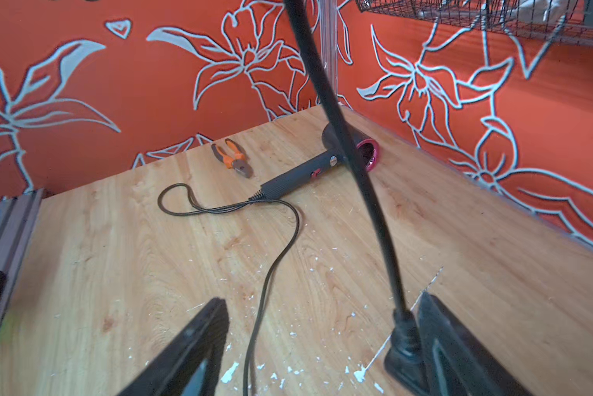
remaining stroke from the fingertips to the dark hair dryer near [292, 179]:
35.4 cm.
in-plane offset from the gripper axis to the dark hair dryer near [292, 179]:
6.3 cm to the left, then 15.5 cm down.
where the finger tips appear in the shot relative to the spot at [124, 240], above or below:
Below.
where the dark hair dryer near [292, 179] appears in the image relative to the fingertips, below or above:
Above.
